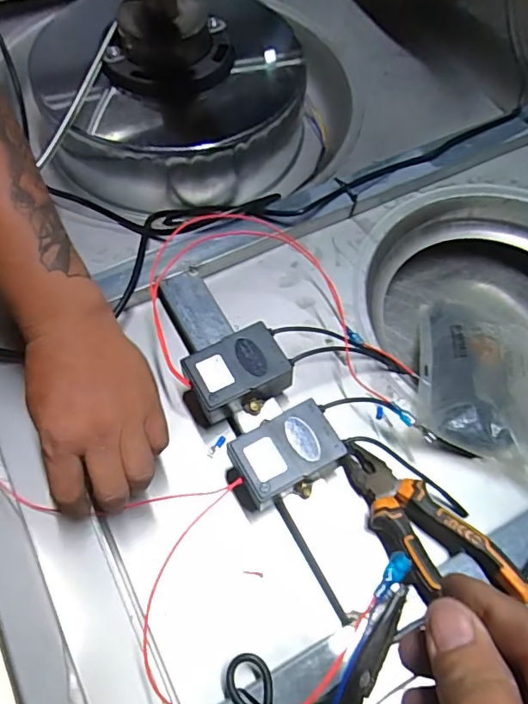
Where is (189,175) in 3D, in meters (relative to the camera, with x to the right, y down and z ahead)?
(-0.085, -0.200, 0.594)

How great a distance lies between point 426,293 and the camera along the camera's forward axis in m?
0.629

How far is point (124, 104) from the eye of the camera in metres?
0.735

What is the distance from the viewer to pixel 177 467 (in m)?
0.426

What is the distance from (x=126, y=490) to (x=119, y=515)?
7.7 cm

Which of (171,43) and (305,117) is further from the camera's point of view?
(305,117)

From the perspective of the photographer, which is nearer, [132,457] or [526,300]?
[132,457]

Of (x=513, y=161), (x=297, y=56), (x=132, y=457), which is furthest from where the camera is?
(x=297, y=56)

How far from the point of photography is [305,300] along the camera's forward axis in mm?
506

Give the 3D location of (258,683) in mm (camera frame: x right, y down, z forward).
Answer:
(-4, 232, 326)

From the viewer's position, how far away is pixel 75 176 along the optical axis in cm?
62.6

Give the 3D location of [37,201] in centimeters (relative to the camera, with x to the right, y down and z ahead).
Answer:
(-14.1, -9.1, 32.0)

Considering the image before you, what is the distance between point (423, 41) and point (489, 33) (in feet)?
0.334

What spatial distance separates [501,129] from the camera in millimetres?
614

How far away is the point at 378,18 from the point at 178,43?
333mm

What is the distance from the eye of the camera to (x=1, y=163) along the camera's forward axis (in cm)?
30.7

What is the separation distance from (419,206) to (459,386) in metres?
0.264

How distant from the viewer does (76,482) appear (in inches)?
12.66

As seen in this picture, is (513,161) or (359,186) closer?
(359,186)

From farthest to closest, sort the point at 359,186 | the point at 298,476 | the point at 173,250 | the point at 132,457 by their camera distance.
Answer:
the point at 359,186 → the point at 173,250 → the point at 298,476 → the point at 132,457

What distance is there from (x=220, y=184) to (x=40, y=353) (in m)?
0.370

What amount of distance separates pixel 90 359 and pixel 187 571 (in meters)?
0.182

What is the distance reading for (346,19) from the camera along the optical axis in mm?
711
